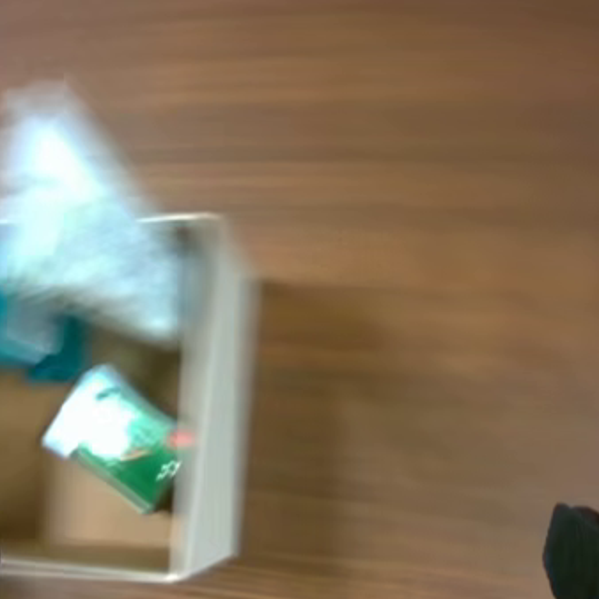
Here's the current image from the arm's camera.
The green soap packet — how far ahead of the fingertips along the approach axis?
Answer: roughly 0.228 meters
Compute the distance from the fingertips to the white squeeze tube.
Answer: roughly 0.170 meters
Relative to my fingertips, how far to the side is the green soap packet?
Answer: left by 0.115 meters
